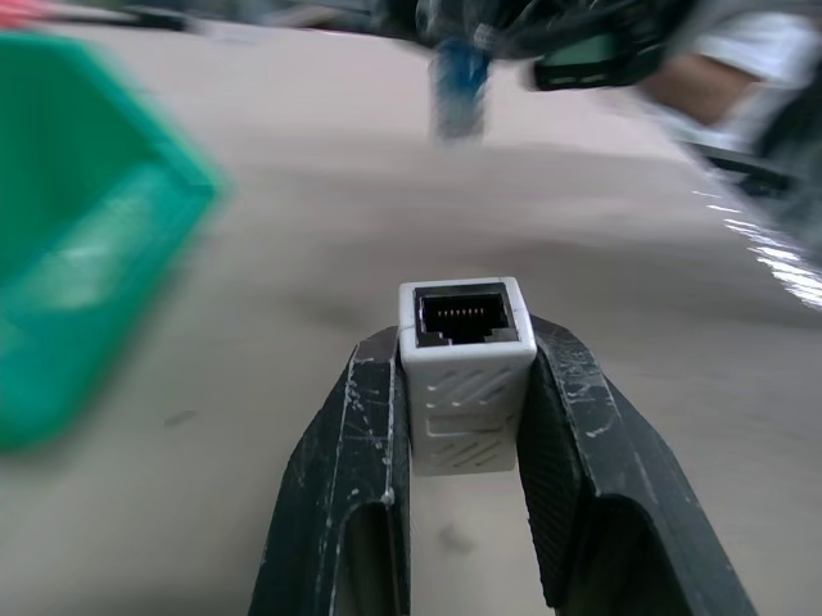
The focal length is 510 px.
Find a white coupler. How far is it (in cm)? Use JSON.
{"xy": [464, 365], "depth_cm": 7.9}
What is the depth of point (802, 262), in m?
0.225
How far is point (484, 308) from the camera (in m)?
0.088
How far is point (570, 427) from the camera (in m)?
0.064
